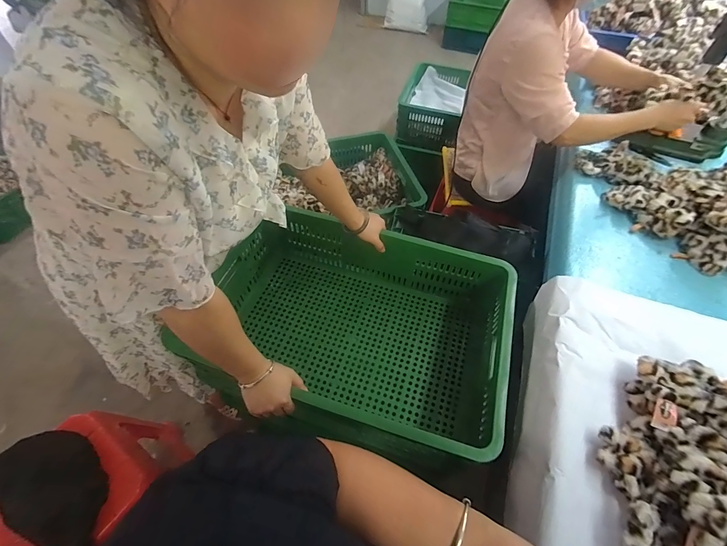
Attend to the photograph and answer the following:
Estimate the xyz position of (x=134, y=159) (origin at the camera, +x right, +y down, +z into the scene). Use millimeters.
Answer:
(-200, -99, 299)

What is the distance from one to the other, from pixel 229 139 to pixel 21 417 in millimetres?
1519

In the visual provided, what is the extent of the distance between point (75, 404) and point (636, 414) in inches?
66.03

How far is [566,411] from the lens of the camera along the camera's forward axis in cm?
50.2

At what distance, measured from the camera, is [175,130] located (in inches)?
12.90

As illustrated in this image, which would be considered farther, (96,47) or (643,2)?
(643,2)

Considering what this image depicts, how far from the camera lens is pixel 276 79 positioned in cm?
35.0

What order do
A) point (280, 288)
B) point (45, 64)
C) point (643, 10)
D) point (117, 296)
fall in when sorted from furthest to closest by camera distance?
point (643, 10)
point (280, 288)
point (117, 296)
point (45, 64)

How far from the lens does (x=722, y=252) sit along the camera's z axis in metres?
0.666

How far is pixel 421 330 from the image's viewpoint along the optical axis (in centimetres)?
84.8

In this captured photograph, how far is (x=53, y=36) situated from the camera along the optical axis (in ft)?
0.898

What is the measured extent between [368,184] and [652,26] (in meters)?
1.061

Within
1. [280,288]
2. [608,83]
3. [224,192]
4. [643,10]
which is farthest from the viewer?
[643,10]

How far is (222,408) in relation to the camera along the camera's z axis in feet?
3.906

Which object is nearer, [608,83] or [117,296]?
[117,296]

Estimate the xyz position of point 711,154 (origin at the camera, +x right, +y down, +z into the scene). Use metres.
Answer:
(0.923, -0.314, 0.907)

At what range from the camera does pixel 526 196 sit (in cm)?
113.9

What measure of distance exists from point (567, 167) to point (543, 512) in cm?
83.2

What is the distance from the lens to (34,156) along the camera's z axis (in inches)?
11.90

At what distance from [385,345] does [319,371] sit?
166 millimetres

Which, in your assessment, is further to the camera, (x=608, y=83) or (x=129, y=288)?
(x=608, y=83)

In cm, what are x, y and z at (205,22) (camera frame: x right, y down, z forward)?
(-12.8, -20.3, 27.7)

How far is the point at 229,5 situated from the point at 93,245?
10.28 inches
